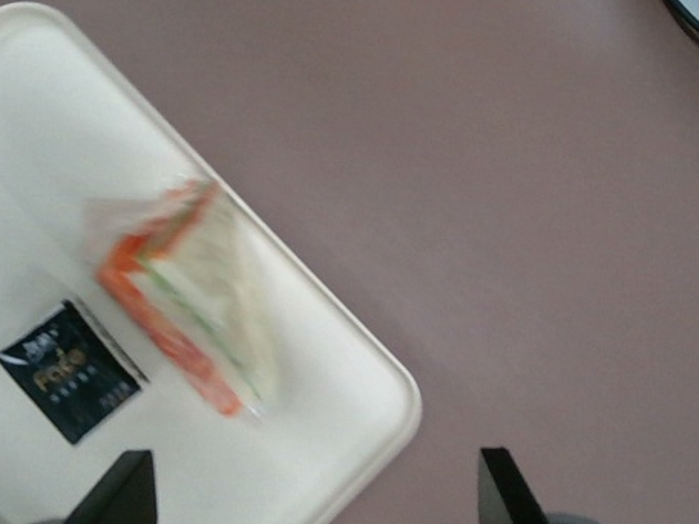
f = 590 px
Query: Locate a sandwich with one point.
Result: (x=186, y=291)
Query: Would you say the small black packet sits under 20 inches away from the camera?
Result: Yes.
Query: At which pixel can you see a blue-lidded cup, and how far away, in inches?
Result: I can't spot any blue-lidded cup.
